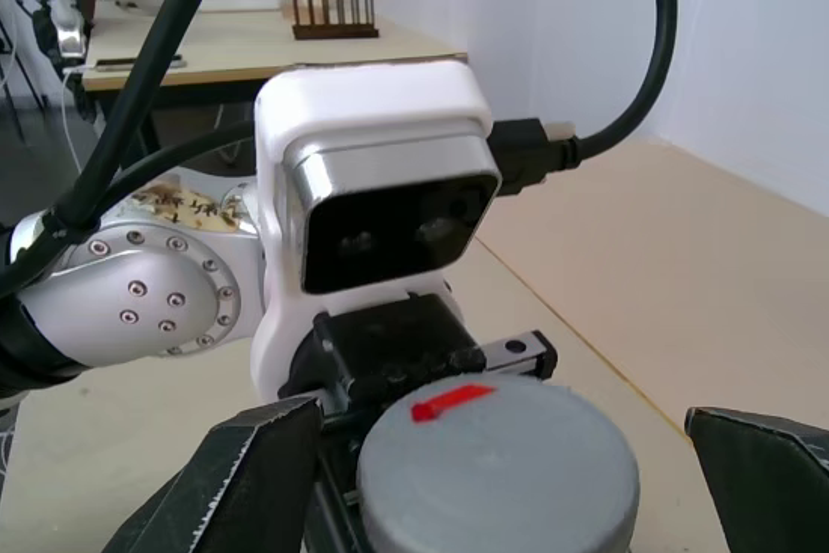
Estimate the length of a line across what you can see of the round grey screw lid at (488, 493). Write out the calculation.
True span ≈ 4.6 cm
Endpoints: (360, 493), (638, 493)
Span in pixels = 638 − 360 = 278 px
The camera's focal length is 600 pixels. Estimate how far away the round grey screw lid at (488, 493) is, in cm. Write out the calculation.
Distance = focal length × true span ÷ span in pixels = 600 × 4.6 ÷ 278 = 9.9 cm
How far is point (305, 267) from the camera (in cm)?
12.3
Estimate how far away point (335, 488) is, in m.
0.127
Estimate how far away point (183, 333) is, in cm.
21.0
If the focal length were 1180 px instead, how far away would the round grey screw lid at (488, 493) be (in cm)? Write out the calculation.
Distance = focal length × true span ÷ span in pixels = 1180 × 4.6 ÷ 278 = 19.5 cm
